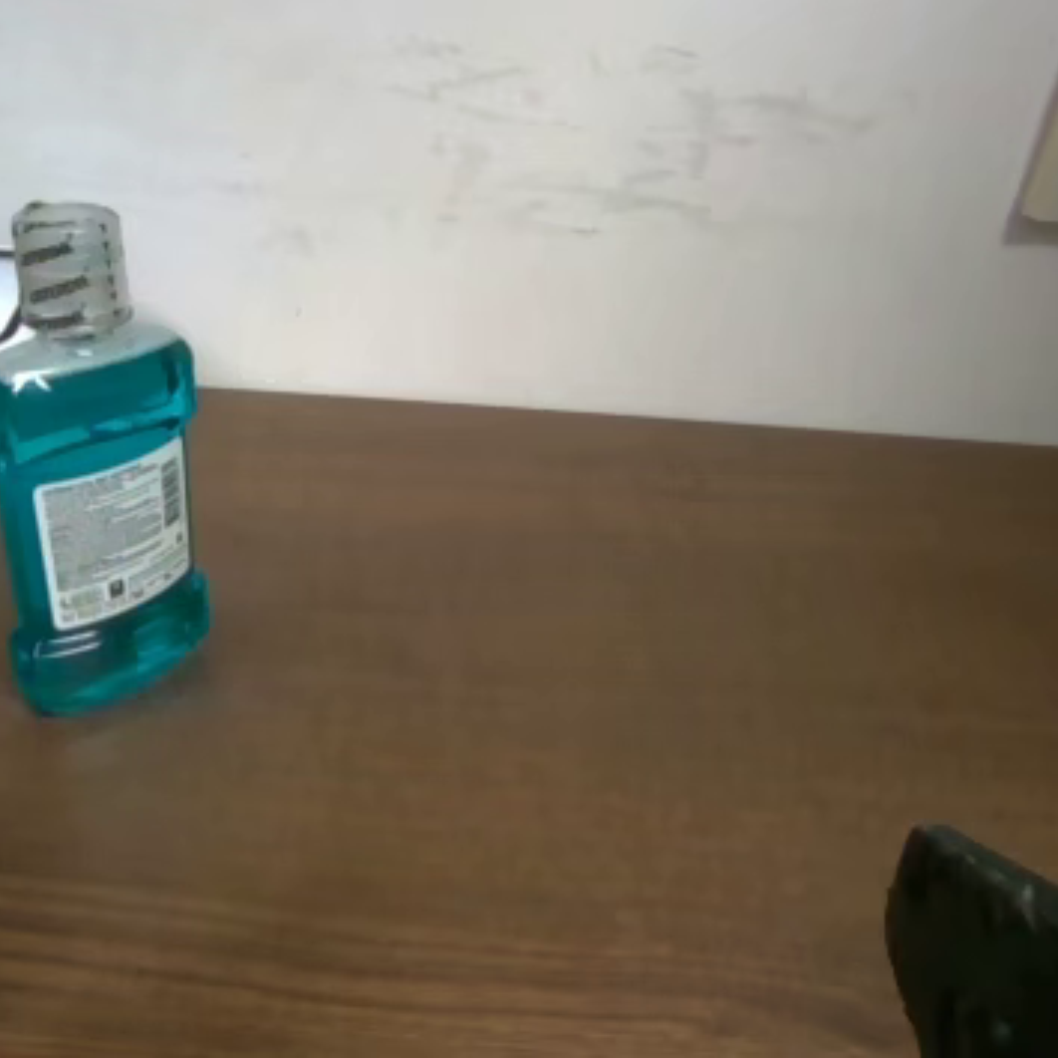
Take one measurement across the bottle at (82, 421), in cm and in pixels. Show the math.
True size: about 17.2 cm
Edge pixels: (69, 205), (100, 703)
Size in pixels = sqrt((100 - 69)^2 + (703 - 205)^2) = 499 px
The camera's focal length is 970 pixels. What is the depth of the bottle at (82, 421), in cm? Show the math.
Distance from the camera = focal length * true size / size in pixels = 970 * 17.2 / 499 = 33.4 cm
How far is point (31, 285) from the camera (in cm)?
29.6
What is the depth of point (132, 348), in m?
0.315
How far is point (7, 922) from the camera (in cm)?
27.9
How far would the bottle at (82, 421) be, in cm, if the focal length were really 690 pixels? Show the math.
Distance from the camera = focal length * true size / size in pixels = 690 * 17.2 / 499 = 23.8 cm
